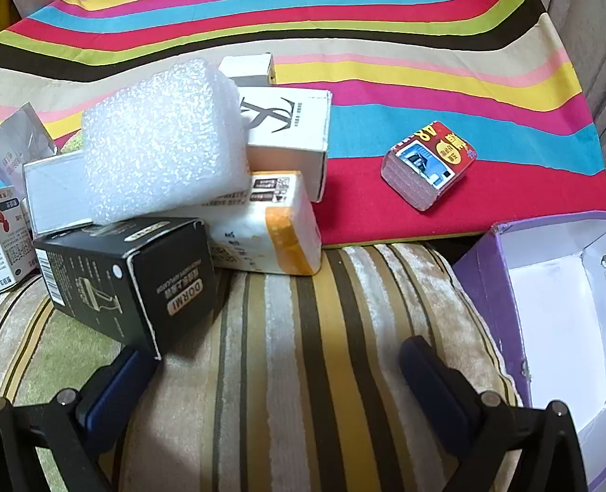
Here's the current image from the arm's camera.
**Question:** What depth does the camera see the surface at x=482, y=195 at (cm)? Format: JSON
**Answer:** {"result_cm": 17.6}

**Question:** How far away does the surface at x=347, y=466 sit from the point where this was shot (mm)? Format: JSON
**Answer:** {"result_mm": 67}

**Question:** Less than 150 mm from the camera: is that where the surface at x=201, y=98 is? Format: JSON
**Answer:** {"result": true}

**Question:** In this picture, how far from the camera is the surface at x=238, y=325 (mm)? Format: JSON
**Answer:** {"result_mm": 109}

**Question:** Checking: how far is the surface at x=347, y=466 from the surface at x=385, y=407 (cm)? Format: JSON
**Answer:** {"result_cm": 2.5}

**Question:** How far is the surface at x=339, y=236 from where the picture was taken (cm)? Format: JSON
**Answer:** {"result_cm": 16.0}

